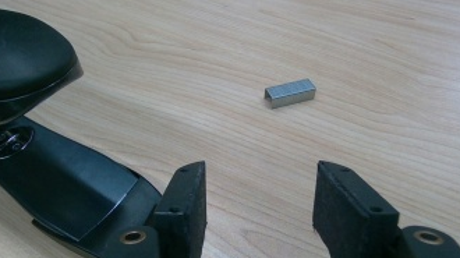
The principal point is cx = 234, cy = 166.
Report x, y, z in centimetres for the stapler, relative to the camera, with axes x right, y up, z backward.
(-6.2, 2.8, -8.1)
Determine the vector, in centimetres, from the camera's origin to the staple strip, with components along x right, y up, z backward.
(4.0, 5.1, -21.2)
